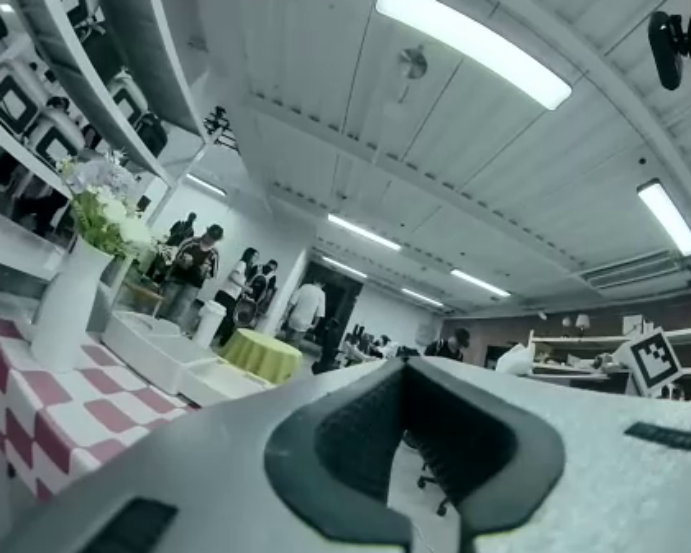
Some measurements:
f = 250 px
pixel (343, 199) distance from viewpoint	402.0 cm
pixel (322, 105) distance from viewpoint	226.0 cm
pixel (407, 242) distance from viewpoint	450.4 cm
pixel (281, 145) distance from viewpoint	328.0 cm
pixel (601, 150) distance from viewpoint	117.5 cm
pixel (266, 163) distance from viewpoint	392.4 cm
